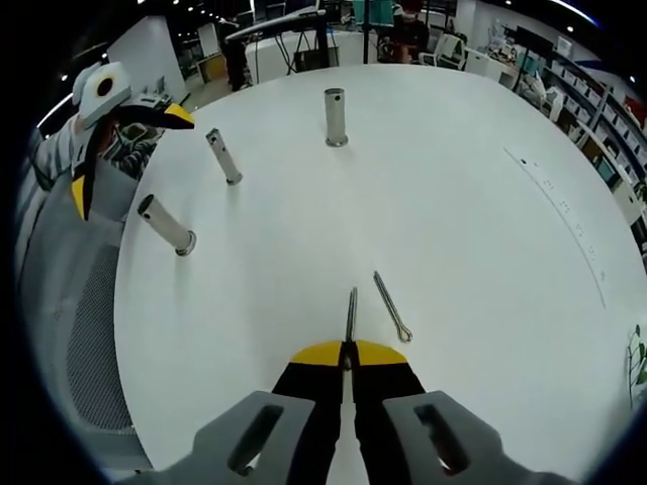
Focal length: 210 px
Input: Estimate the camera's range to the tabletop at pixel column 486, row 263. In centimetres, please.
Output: 15 centimetres
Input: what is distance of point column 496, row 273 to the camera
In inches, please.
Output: 6 inches
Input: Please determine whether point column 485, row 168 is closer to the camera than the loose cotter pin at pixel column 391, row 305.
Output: No
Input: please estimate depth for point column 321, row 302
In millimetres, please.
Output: 140 millimetres
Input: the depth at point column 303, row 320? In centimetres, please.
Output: 13 centimetres
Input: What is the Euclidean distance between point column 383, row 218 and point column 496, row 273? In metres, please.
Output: 0.11 metres
